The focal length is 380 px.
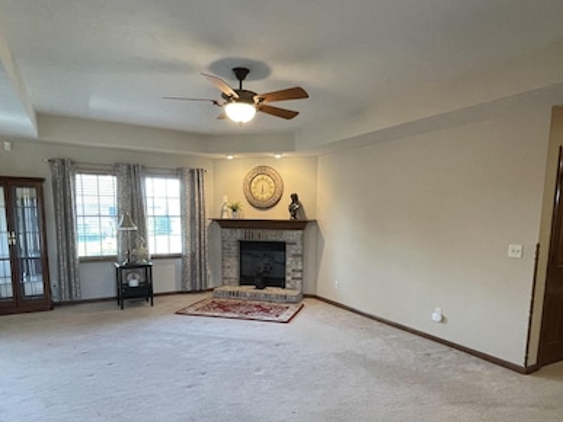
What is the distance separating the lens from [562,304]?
3748mm

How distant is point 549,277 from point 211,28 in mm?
3704

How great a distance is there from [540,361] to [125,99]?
17.6ft

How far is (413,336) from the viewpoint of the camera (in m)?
4.57

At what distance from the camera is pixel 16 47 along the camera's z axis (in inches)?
131

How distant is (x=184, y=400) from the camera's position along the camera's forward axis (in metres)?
2.89

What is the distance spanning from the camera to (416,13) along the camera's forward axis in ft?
8.86

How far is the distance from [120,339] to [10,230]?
255cm

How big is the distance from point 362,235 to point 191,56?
3.42m

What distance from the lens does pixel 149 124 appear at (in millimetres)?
6050

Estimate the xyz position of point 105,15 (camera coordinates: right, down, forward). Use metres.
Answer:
(-1.19, -1.29, 2.82)

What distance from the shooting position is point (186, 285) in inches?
270

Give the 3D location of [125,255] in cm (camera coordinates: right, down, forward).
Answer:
(-257, 78, 627)

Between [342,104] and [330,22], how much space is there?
1987mm

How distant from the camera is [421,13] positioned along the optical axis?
2700 millimetres

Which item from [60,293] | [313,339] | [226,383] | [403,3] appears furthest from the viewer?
[60,293]

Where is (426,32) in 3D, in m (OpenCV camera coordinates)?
(1.05, -1.25, 2.94)

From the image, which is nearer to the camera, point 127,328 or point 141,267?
point 127,328

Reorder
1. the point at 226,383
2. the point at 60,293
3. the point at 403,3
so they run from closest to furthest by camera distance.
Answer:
the point at 403,3 → the point at 226,383 → the point at 60,293

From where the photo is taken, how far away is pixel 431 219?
15.0ft

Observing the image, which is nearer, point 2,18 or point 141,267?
point 2,18

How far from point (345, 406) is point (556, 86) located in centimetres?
296

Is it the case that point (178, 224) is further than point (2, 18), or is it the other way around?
point (178, 224)
